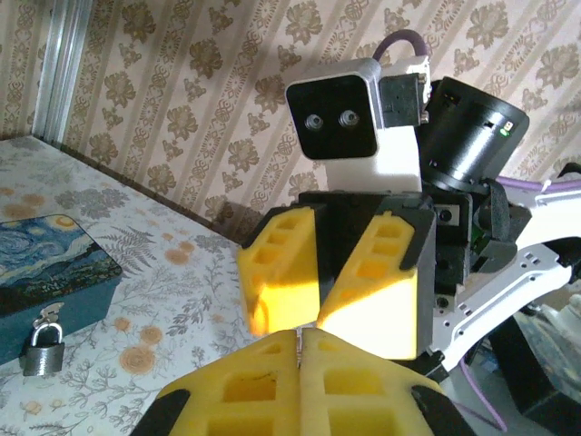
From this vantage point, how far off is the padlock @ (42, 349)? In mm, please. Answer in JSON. {"estimate_mm": 348}
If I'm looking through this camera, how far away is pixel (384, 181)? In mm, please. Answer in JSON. {"estimate_mm": 185}
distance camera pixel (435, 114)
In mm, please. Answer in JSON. {"estimate_mm": 224}
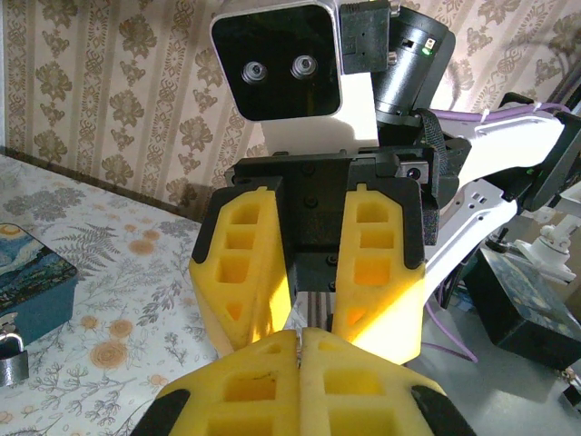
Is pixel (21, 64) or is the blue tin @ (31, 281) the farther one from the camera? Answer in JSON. {"estimate": "pixel (21, 64)"}
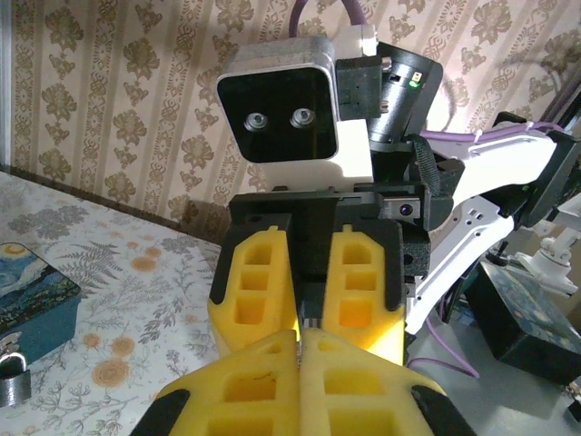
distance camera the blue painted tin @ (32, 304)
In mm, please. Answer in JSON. {"estimate_mm": 381}
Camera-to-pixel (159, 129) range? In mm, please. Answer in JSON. {"estimate_mm": 703}
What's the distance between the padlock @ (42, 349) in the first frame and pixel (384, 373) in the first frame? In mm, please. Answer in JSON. {"estimate_mm": 401}
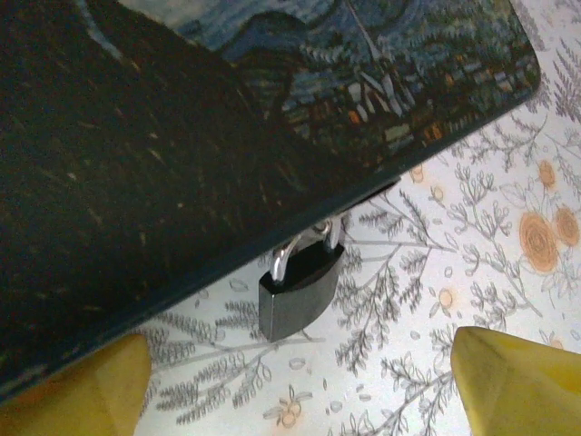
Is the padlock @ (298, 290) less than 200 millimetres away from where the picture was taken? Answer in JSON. {"estimate": true}
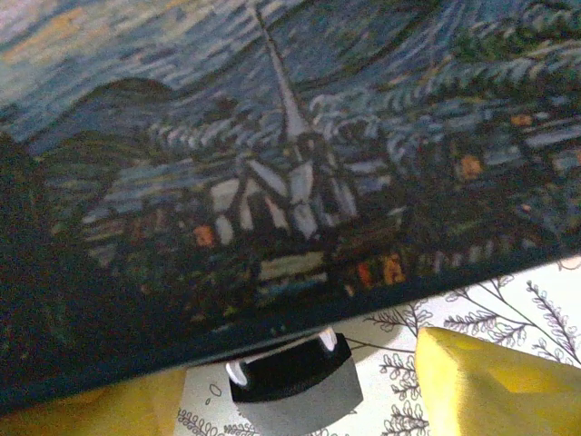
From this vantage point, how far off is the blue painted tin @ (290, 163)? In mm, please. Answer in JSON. {"estimate_mm": 46}
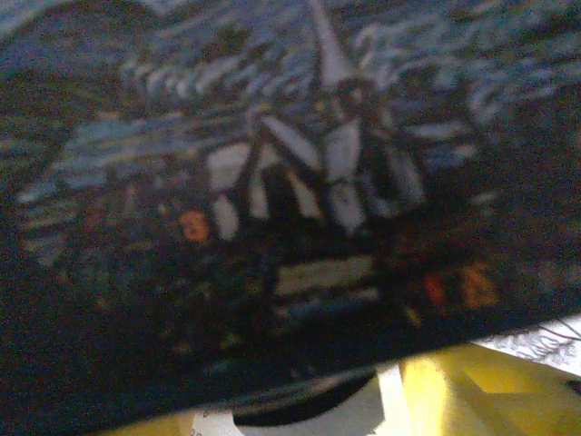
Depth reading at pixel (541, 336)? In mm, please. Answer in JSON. {"estimate_mm": 99}
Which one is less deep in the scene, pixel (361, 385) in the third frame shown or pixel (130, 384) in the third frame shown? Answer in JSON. {"estimate": "pixel (361, 385) in the third frame shown"}
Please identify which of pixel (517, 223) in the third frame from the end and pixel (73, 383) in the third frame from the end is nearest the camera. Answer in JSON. {"estimate": "pixel (73, 383) in the third frame from the end"}
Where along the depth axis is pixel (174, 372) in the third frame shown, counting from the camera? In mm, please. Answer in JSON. {"estimate_mm": 455}
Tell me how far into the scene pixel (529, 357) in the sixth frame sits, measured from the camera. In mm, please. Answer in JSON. {"estimate_mm": 99}
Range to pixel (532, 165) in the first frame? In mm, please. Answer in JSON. {"estimate_mm": 661}
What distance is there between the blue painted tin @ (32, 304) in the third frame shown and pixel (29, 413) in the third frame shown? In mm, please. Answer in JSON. {"estimate_mm": 109}
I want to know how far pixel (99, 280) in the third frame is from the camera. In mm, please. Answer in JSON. {"estimate_mm": 545}
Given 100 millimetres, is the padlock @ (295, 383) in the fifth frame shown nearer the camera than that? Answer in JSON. {"estimate": true}
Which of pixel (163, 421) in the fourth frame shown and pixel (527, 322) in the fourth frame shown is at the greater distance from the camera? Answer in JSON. {"estimate": "pixel (527, 322) in the fourth frame shown"}
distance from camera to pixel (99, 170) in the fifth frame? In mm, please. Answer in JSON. {"estimate_mm": 46}
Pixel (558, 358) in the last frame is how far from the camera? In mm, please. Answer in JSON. {"estimate_mm": 98}
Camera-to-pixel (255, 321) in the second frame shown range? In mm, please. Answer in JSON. {"estimate_mm": 103}
